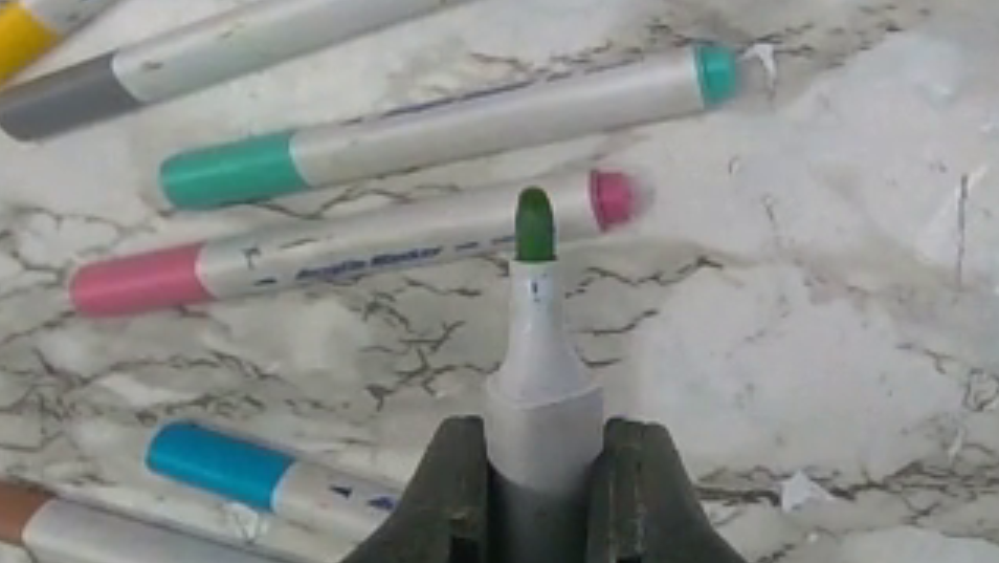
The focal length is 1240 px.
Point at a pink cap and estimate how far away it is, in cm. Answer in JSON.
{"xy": [139, 284], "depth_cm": 26.4}
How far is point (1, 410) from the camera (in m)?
0.281
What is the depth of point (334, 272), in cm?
26.2
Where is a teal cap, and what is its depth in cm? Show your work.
Pixel: (249, 168)
Endpoints: (161, 188), (293, 161)
Apparent span = √((293 − 161)² + (188 − 161)²) = 135 px
Actual span ≈ 3.0 cm
Depth = focal length × actual span / apparent span = 1240 × 3.0 / 135 = 27.6 cm
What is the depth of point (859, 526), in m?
0.260
